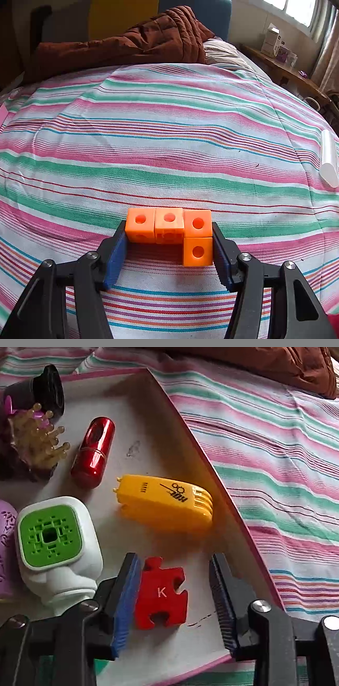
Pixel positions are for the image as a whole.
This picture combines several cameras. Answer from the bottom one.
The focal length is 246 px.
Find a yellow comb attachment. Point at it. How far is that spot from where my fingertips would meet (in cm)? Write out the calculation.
Where the fingertips would meet: pixel (173, 558), depth ~ 13.1 cm
Yellow comb attachment: pixel (166, 505), depth ~ 16.2 cm
Forward = object depth - fingertip depth = 16.2 - 13.1 = 3.1 cm
Right of the fingertips ~ -0.5 cm
Down from the fingertips ~ -2.8 cm
Total distance = sqrt(forward**2 + right**2 + down**2) = sqrt(3.1**2 + (-0.5)**2 + (-2.8)**2) = 4.2 cm
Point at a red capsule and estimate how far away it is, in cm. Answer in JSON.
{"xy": [93, 452], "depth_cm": 18.5}
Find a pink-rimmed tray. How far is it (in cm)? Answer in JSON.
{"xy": [207, 471], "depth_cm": 19.1}
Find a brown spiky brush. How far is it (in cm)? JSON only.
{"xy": [30, 445], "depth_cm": 15.6}
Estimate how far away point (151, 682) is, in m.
0.11
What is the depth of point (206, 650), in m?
0.14
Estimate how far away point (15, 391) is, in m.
0.19
